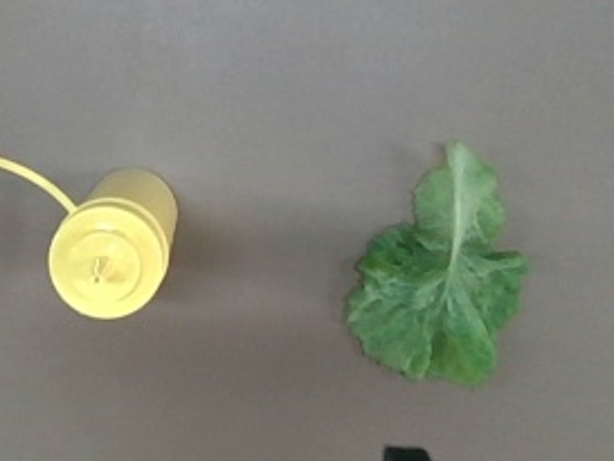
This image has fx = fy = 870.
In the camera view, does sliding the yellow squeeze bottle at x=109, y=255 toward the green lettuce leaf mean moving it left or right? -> right
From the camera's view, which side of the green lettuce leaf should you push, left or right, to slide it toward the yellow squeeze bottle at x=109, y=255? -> right
